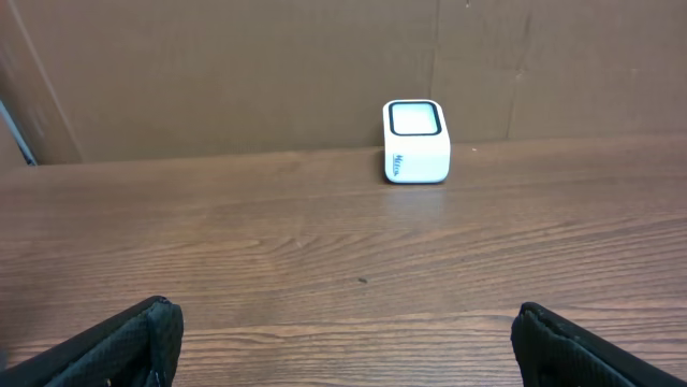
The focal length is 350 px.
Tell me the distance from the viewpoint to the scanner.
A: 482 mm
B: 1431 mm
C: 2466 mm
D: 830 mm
A
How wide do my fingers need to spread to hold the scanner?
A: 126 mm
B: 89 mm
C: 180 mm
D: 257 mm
B
